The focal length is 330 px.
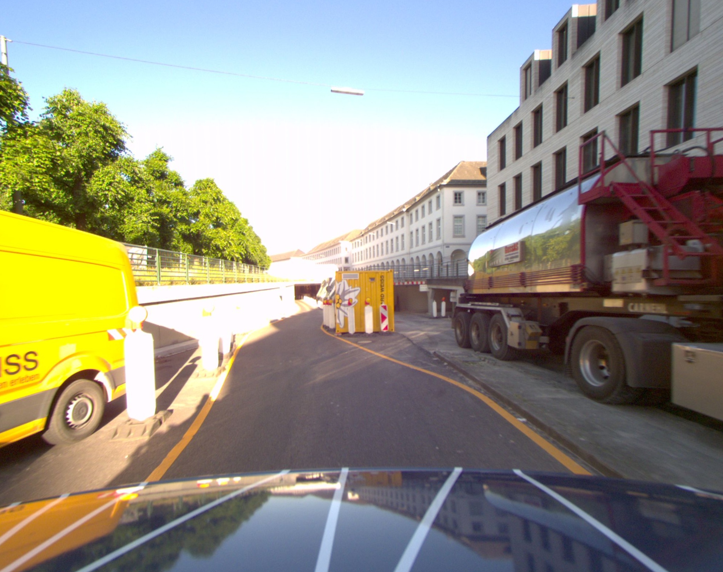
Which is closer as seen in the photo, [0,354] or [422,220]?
[0,354]

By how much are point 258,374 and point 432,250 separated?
41.3m

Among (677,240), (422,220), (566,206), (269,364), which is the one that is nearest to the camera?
(677,240)

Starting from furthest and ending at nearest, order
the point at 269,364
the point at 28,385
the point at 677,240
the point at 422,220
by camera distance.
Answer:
the point at 422,220 > the point at 269,364 > the point at 677,240 > the point at 28,385

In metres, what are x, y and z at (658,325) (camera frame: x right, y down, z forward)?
(3.58, 0.49, 4.23)

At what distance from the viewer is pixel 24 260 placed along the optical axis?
325 cm

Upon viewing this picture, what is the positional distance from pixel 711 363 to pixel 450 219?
133 ft

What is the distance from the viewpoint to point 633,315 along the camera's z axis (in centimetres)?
463

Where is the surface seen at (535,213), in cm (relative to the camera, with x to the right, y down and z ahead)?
(347, -143, 701)

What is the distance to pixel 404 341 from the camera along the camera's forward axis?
40.3 ft

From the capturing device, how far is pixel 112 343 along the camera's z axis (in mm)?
4306

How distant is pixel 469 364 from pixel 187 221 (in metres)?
28.3

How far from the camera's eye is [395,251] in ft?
208

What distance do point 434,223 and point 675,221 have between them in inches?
1681

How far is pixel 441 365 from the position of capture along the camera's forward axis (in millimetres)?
7568

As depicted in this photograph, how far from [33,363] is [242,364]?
5.72 metres

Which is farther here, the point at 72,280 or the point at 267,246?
the point at 267,246

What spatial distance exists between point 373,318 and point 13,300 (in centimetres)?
1151

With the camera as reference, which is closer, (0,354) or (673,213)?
(0,354)

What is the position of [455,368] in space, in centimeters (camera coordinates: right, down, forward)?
(194, 173, 701)

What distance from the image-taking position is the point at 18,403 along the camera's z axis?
2962 mm

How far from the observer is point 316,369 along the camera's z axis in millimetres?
7786

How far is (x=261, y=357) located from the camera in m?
9.58
